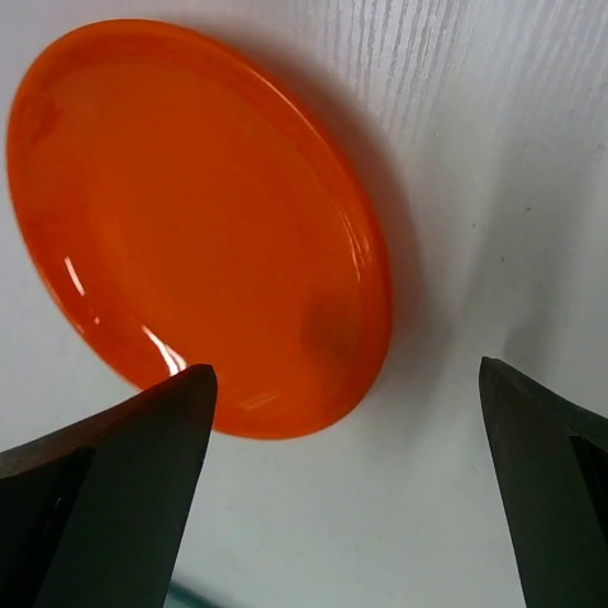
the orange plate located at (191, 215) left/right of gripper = Left.
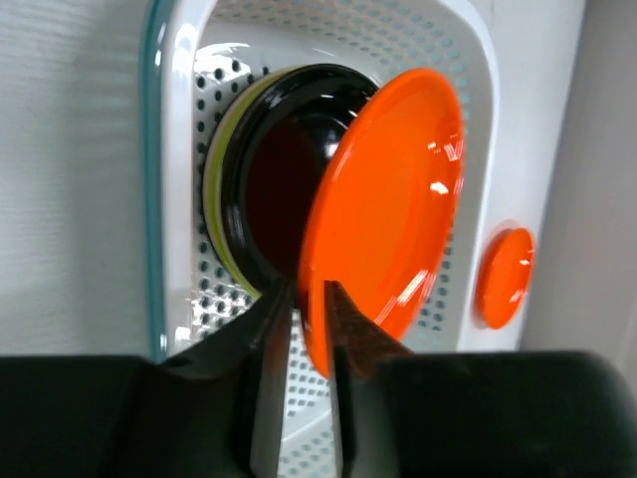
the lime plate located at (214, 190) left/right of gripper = Left.
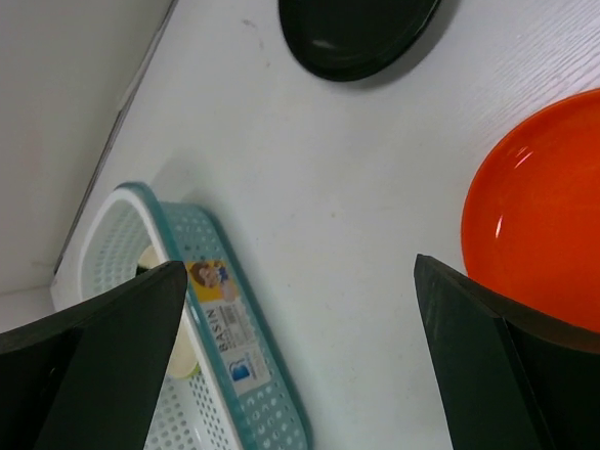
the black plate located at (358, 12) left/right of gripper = Right.
